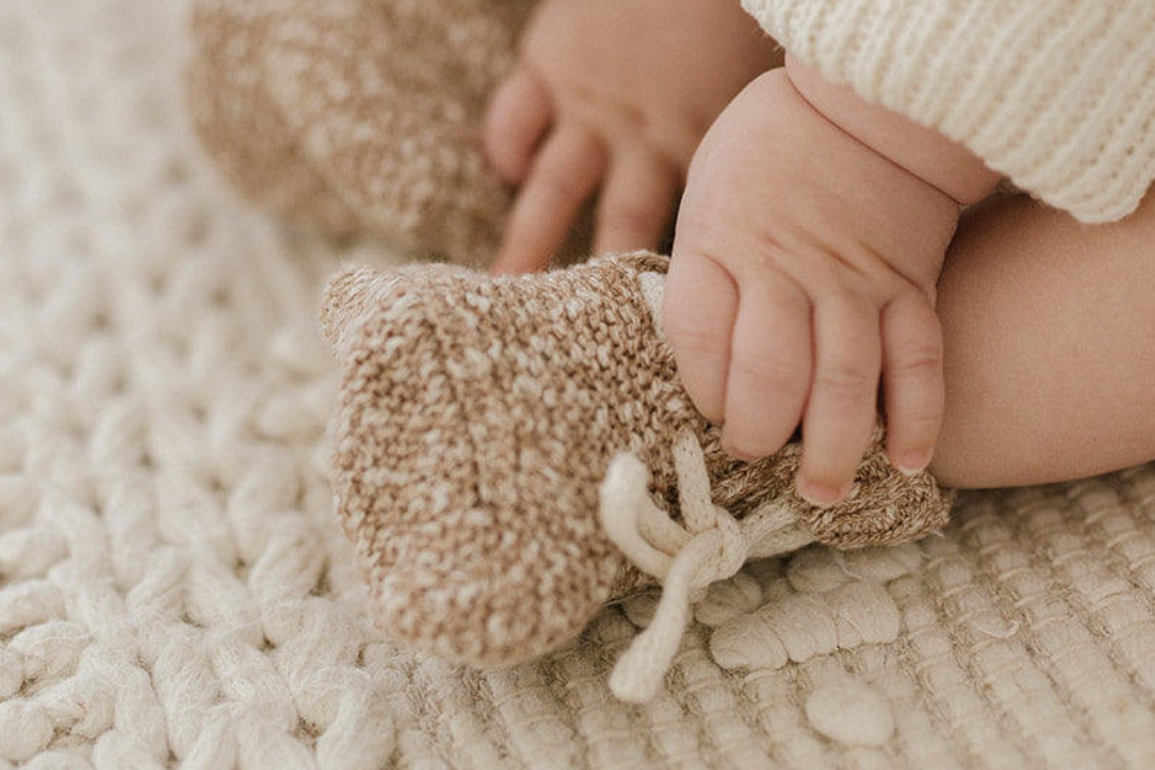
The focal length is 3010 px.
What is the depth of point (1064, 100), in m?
0.51
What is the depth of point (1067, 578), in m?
0.53
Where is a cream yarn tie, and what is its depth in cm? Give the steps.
Position in the image: (683, 549)
Opposite edges: (625, 700), (699, 440)
Size in pixels = √((699 - 625)² + (700 - 440)²) = 270 px
Physical size ≈ 4.5 cm
Distance = focal length × physical size / size in pixels = 3010 × 4.5 / 270 = 50.2 cm
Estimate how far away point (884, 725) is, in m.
0.50
